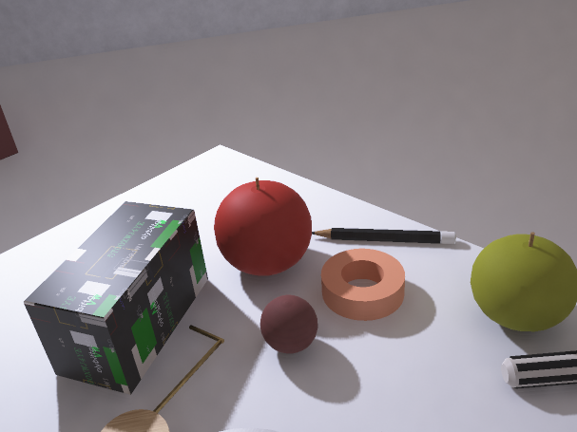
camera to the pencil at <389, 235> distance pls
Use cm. 48.6 centimeters
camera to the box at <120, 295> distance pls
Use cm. 34.8 centimeters
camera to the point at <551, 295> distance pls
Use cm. 35.9 centimeters
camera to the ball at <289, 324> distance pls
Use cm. 36.9 centimeters
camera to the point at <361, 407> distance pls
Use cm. 35.2 centimeters
